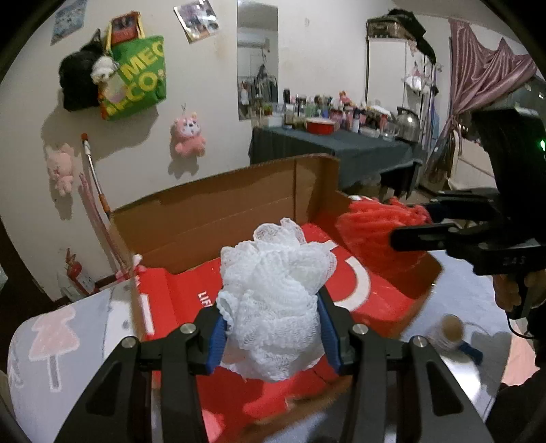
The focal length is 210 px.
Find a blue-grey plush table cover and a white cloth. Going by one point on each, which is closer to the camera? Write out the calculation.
Blue-grey plush table cover: at (362, 156), depth ~ 89.7 cm
White cloth: at (273, 276), depth ~ 9.3 cm
Comparison: 9.3 < 89.7
Closer: white cloth
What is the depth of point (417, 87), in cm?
107.2
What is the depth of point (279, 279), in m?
0.09
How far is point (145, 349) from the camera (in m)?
0.06
